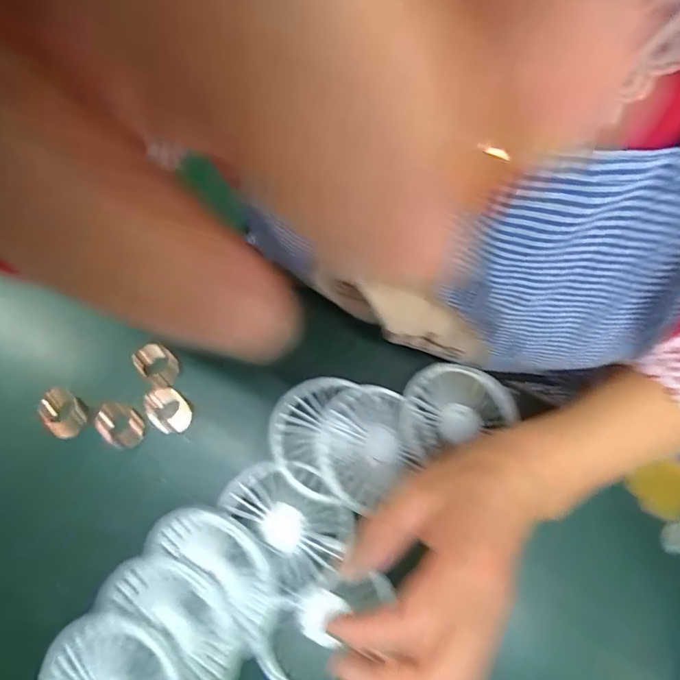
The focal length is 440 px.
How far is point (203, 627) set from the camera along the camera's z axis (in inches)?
10.44

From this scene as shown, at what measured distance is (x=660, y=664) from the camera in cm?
55.4

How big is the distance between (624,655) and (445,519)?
1.955 feet

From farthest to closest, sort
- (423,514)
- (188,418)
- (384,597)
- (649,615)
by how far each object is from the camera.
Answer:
1. (649,615)
2. (188,418)
3. (423,514)
4. (384,597)

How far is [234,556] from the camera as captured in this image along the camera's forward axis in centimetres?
27.5

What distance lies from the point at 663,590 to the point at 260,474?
2.015 ft

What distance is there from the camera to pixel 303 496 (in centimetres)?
30.1

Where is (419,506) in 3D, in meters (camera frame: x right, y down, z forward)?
(0.042, 0.088, 0.234)

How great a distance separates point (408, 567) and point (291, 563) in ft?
0.33

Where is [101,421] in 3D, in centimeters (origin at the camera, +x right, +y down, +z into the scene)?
(-17.3, 5.9, 32.1)

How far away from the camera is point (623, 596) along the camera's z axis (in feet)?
2.06

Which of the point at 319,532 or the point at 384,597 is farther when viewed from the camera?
the point at 319,532

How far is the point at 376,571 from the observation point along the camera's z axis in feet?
0.71

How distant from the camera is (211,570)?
0.901 ft

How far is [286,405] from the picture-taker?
31.8 centimetres

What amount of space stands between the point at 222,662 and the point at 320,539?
86 millimetres

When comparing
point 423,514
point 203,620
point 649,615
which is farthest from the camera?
point 649,615

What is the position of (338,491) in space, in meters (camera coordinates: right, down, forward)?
(-0.001, 0.098, 0.287)

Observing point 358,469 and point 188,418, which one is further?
point 188,418

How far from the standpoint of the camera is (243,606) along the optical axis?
268 mm

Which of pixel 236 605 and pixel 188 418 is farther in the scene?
pixel 188 418

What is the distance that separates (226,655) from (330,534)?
0.09m

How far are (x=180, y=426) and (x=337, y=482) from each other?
125 millimetres
